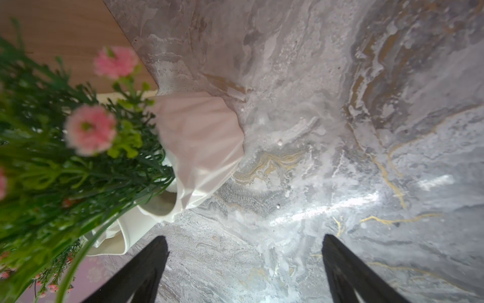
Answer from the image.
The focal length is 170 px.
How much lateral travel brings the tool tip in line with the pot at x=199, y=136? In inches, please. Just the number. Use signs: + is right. -1.2
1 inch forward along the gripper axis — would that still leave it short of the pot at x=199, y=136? yes
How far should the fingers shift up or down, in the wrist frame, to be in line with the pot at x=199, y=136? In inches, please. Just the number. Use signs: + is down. -1.7
